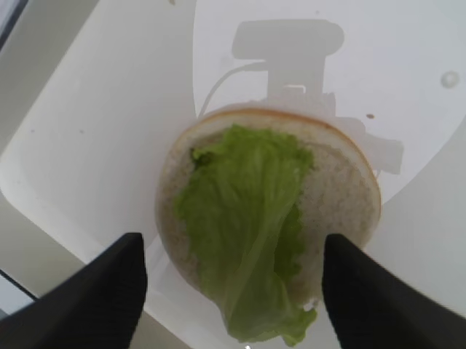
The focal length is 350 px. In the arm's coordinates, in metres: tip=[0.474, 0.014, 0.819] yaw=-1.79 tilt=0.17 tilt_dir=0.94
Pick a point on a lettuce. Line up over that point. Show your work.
Lettuce: at (237, 207)
Where the gripper would land: (248, 210)
Gap right in the picture: about -0.001 m
Gap up in the picture: about 0.014 m
Picture right, in the arm's axes = (cos(yaw), sin(yaw)) = (cos(-1.79), sin(-1.79)) = (-0.217, -0.976)
Picture up, in the arm's axes = (-sin(yaw), cos(yaw)) = (0.976, -0.217)
Move = gap right * picture right + gap up * picture up = -0.001 * (-0.217, -0.976) + 0.014 * (0.976, -0.217) = (0.014, -0.002) m
Goal = tip + move = (0.474, 0.014) + (0.014, -0.002) = (0.488, 0.012) m
Distance to move = sqrt(0.014^2 + (-0.002)^2) = 0.014 m
Lined up to begin with (within 0.02 m)? 0.014 < 0.02, so yes
